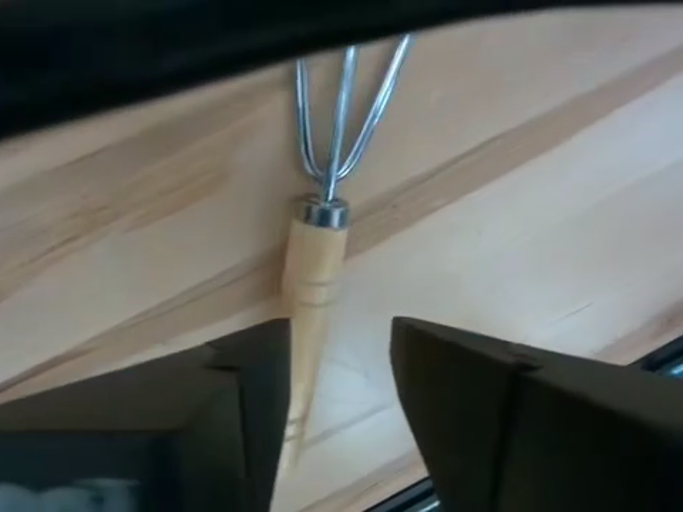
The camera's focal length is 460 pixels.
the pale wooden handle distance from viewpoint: 5.6 inches
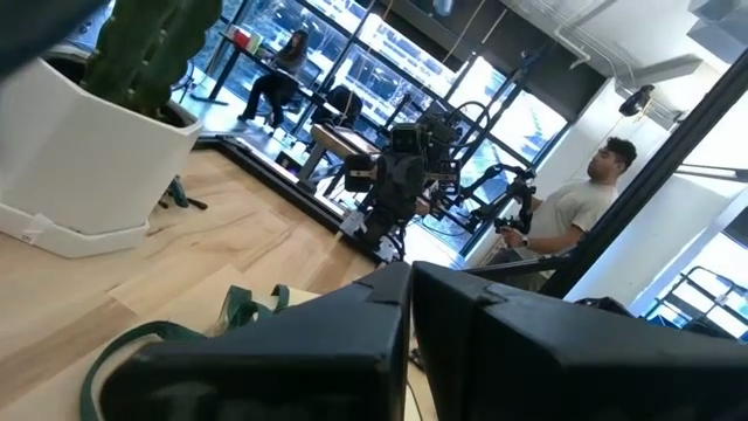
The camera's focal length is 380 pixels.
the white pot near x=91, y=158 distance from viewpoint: 11.7 inches
